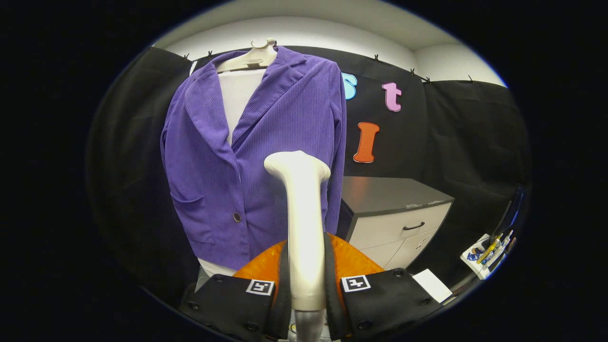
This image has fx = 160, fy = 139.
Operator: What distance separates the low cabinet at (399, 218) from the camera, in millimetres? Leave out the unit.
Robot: 394
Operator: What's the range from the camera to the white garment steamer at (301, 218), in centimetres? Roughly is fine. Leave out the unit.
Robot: 12
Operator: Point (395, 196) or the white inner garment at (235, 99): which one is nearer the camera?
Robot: white inner garment at (235, 99)
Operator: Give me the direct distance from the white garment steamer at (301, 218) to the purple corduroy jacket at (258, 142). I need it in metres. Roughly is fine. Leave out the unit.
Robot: 0.22
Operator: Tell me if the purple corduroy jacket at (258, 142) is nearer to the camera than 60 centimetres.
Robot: Yep.
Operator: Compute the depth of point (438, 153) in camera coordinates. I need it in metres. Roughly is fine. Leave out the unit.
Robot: 0.92
